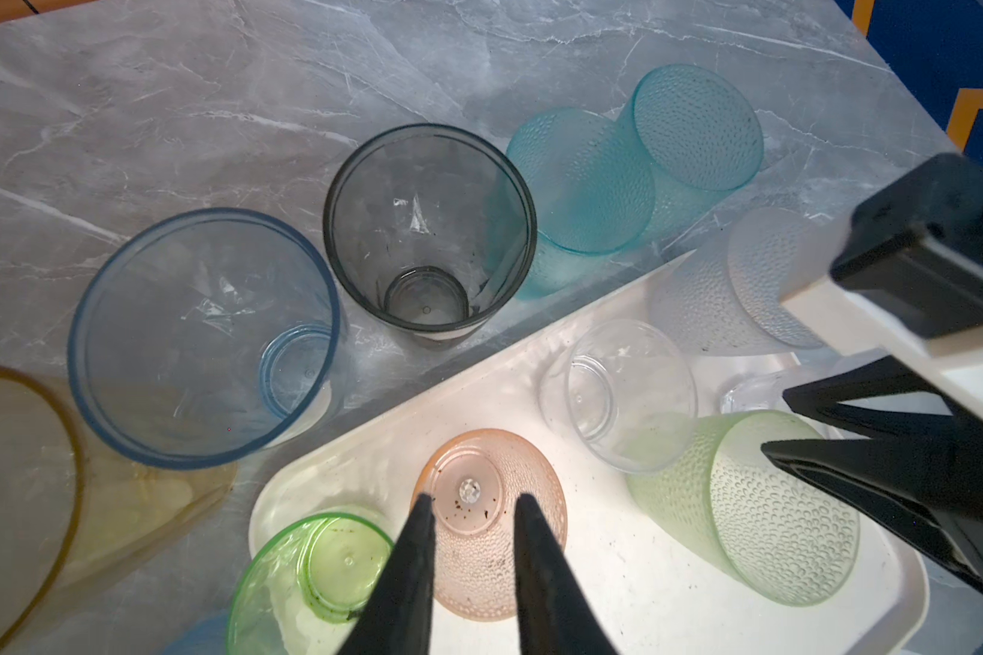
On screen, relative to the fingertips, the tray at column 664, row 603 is lower.
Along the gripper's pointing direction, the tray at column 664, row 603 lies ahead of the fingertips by 8.2 centimeters.
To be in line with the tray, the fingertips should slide 12.2 centimeters to the right.
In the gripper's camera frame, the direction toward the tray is down.
